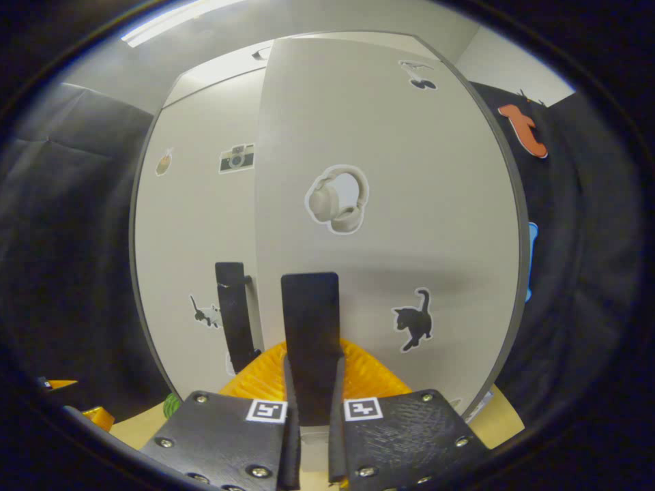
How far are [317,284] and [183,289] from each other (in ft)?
0.659

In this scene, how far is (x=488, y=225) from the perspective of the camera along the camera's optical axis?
5.79 inches

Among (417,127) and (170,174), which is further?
(170,174)

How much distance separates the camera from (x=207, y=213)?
0.214 metres

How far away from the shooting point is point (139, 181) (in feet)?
0.762

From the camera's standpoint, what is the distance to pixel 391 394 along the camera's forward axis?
73 mm

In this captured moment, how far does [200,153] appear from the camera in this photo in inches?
8.53

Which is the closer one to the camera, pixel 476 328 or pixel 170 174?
pixel 476 328

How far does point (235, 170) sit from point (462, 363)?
1.077 ft

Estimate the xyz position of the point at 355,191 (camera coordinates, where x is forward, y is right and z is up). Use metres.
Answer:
(0.159, 0.022, 0.047)

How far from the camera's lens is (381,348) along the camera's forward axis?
0.517ft

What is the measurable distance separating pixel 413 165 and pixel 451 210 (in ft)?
0.165

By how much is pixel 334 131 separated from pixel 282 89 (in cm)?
9.0

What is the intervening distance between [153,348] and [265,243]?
317mm

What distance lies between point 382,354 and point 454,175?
17.9 cm

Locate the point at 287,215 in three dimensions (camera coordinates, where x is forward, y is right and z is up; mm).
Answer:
(165, -31, 27)

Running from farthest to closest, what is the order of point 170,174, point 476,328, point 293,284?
point 170,174 > point 476,328 > point 293,284

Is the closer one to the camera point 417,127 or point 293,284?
point 293,284

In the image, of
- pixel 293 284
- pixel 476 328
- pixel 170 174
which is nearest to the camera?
pixel 293 284

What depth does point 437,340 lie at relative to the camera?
0.500 ft

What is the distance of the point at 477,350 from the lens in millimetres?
148

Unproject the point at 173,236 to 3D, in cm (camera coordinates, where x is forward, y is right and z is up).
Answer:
(22.0, -19.0, 1.3)

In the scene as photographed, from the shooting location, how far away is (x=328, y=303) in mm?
119
